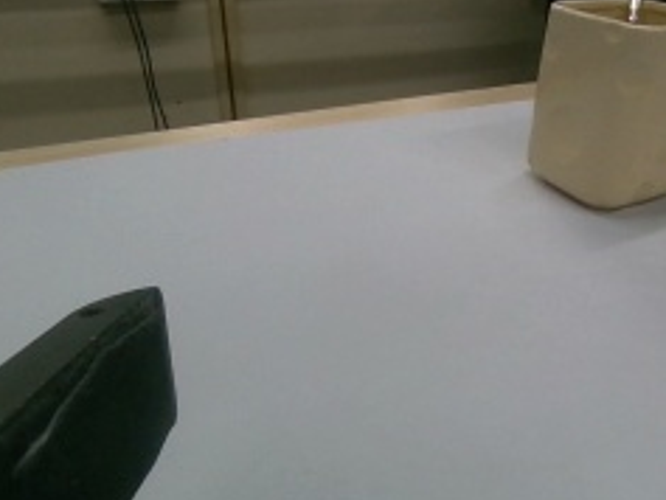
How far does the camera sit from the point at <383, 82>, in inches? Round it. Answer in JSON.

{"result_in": 68}

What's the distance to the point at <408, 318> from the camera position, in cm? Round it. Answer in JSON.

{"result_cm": 27}

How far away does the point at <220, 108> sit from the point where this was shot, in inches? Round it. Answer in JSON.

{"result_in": 61}

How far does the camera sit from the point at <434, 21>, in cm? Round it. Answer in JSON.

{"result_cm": 170}

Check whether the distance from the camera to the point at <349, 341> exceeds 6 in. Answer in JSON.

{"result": true}

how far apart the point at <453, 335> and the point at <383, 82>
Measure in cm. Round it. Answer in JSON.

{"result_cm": 156}

